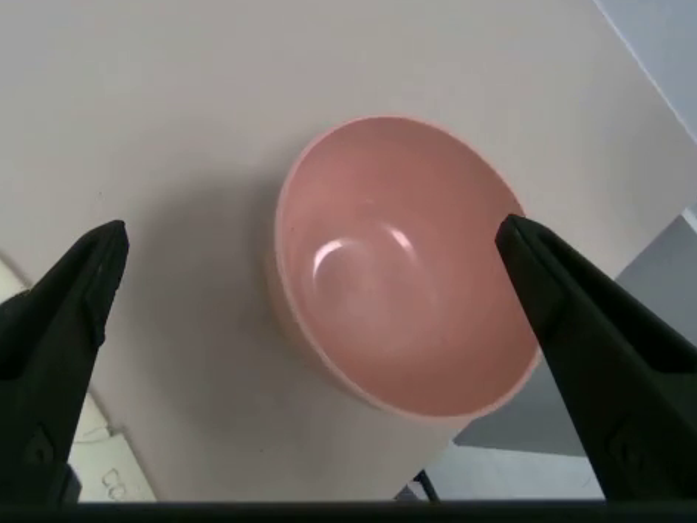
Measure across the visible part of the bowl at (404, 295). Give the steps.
Physical span ≈ 15.0 cm
Edges: (382, 117), (419, 417)
Apparent span = √((419 − 382)² + (417 − 117)²) = 302 px
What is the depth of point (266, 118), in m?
0.317
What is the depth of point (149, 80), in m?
0.297
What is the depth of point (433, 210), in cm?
28.4
